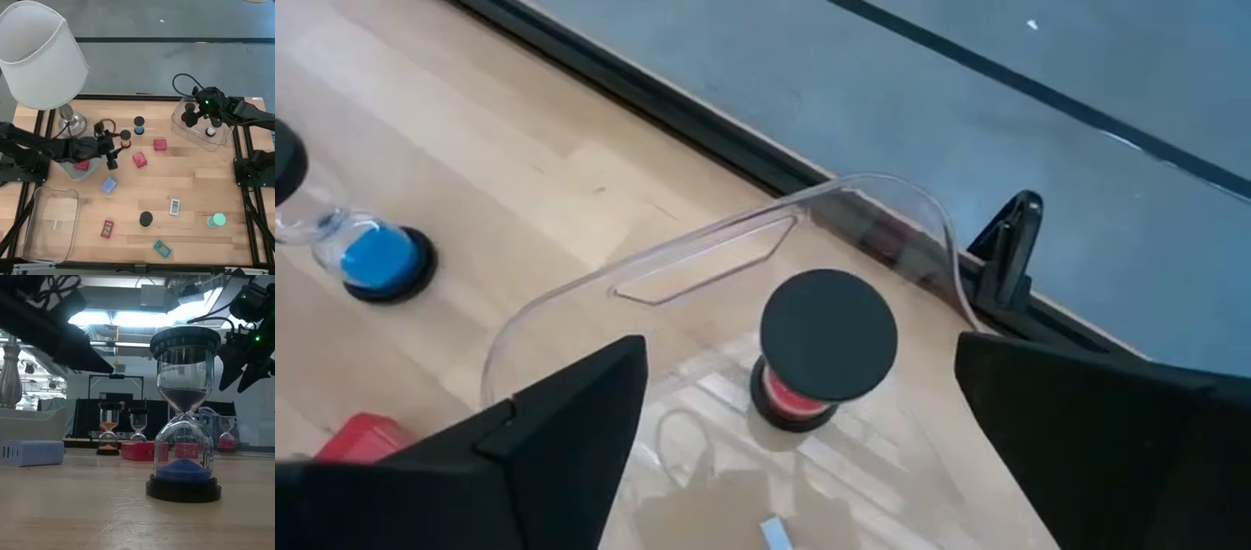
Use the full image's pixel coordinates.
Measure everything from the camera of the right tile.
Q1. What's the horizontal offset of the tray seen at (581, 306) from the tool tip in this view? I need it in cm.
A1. left 11.0 cm

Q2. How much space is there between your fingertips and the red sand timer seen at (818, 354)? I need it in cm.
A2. 5.5 cm

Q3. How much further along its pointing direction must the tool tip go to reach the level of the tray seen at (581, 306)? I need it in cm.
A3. 15.2 cm

